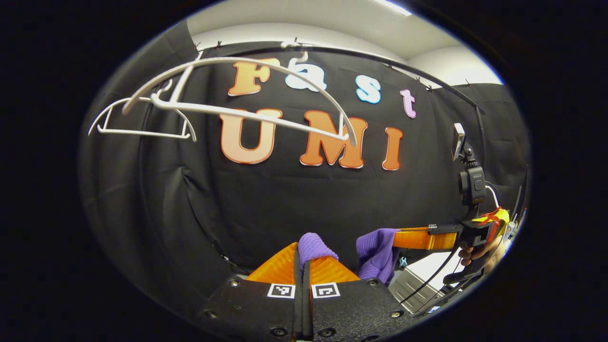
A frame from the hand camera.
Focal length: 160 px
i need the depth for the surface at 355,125 76.2 cm
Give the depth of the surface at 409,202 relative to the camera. 77.1 cm
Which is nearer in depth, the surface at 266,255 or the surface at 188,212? the surface at 188,212
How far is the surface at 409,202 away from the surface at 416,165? 26.6 cm
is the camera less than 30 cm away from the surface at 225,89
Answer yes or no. no
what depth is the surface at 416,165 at 75.1 cm
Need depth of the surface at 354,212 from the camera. 81.1 cm
